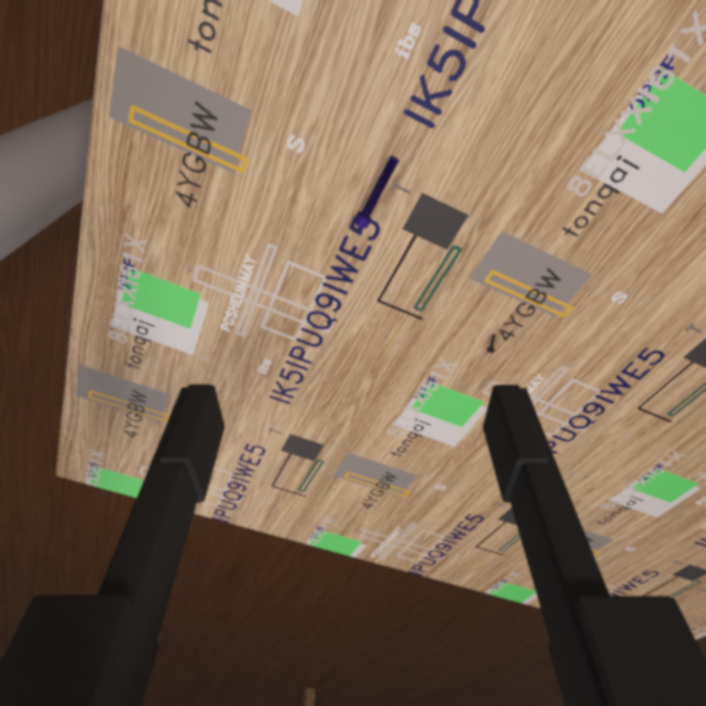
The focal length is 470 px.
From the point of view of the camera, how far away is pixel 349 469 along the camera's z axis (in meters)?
0.559

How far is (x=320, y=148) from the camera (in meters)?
0.340

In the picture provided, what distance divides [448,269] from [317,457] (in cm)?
27.1

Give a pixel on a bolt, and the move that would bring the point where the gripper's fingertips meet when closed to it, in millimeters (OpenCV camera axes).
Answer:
(376,193), offset (17, -136, 186)

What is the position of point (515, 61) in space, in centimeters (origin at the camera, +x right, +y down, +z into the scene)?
(10.3, -18.6, 30.3)

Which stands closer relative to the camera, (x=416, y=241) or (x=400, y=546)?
(x=416, y=241)

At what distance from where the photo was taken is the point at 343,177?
35.2cm

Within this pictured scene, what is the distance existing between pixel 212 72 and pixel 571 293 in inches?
12.70

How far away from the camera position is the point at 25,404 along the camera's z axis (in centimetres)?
147.0

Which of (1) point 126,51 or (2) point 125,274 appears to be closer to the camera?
(1) point 126,51

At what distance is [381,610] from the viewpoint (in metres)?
2.236

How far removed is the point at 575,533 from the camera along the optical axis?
0.383ft

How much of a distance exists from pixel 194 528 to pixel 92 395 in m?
1.550

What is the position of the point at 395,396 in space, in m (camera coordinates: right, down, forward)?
(0.043, 0.044, 0.485)

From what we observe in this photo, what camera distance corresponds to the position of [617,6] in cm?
28.5

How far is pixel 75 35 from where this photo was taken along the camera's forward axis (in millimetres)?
873

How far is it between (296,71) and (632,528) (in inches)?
25.40

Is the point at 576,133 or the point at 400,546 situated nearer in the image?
the point at 576,133
